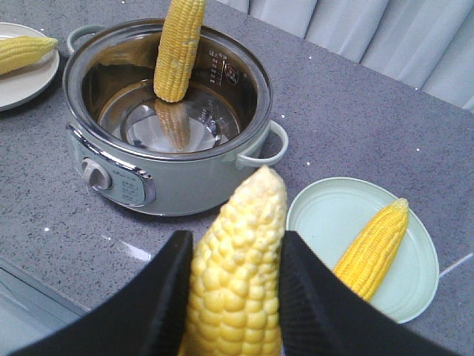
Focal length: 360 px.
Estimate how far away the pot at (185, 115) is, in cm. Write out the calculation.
True size ≈ 22.5 cm
Opposite edges: (67, 124), (270, 109)
Size in the image = √((270 - 67)² + (124 - 109)²) = 204 px
Distance = focal length × true size / size in the image = 360 × 22.5 / 204 = 39.7 cm
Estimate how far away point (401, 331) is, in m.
0.067
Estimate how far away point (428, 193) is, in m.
0.565
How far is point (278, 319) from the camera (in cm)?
7.0
